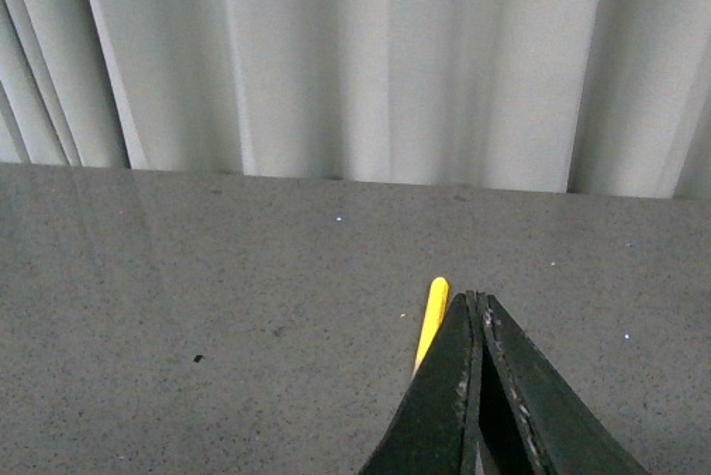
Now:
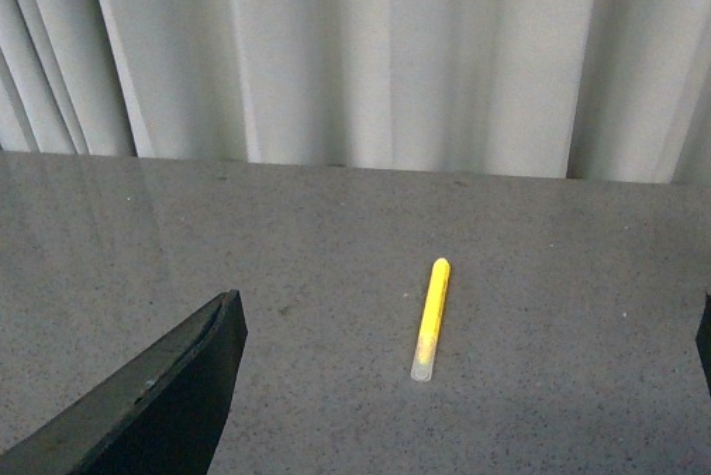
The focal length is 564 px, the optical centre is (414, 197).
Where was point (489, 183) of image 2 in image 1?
[488, 197]
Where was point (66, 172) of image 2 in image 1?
[58, 185]
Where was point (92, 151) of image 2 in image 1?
[84, 162]
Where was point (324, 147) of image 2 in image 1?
[321, 159]
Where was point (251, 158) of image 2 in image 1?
[246, 171]
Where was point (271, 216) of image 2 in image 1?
[265, 231]
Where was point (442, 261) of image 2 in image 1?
[440, 280]
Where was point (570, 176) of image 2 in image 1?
[571, 191]
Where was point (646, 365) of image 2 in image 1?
[650, 391]
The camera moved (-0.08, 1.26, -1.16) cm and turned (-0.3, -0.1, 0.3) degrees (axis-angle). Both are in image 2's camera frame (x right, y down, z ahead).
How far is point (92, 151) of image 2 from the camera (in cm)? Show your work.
In image 1: (84, 162)
Lens distortion: small
With the camera's turn undone = (84, 162) rotated by (0.3, 0.1, -0.3) degrees = (85, 161)
Disparity in y = 161 − 151 = 10 px
Pixels from centre = 161 − 197 = -36 px
Depth = (focal length × move down − pixels from centre × move ahead) ÷ disparity = (564 × 1.26 − (-36) × (-1.16)) ÷ 10 = (710.64 − 41.76) ÷ 10 = 668.88 ÷ 10 = 66.9 cm
